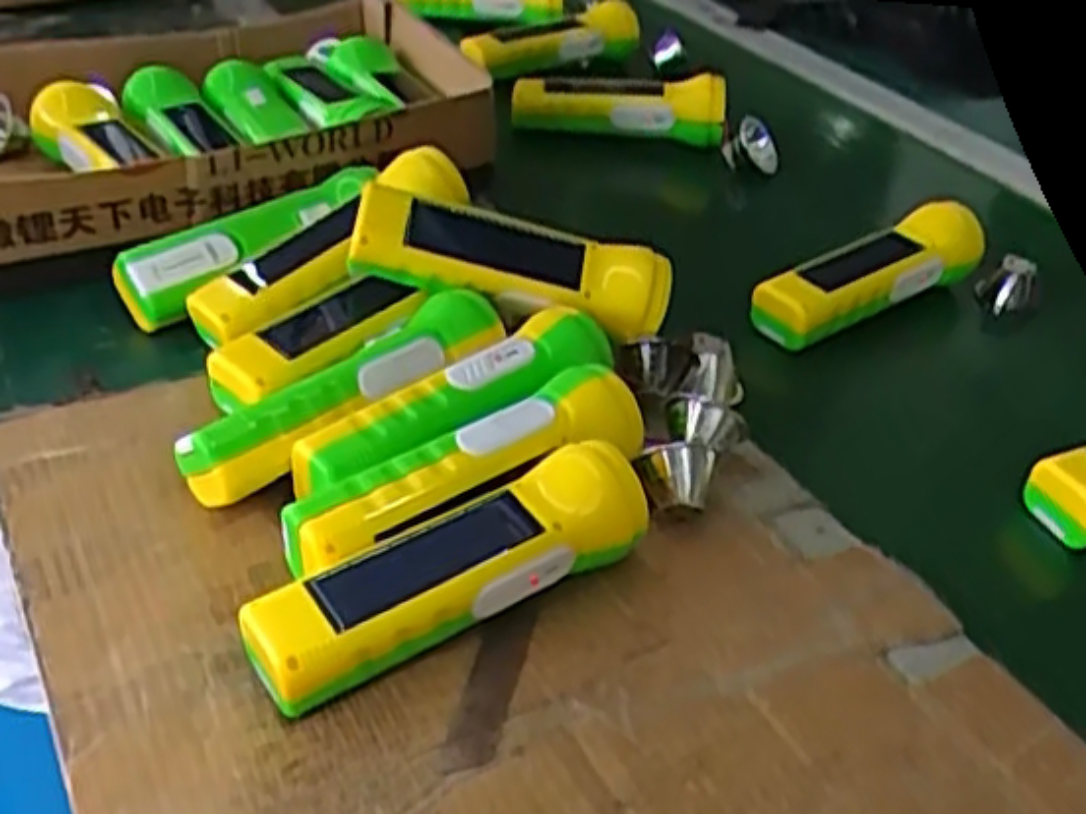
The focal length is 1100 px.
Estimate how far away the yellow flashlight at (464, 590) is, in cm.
43.9
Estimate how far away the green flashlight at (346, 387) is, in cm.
52.3
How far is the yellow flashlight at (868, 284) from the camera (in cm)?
68.6
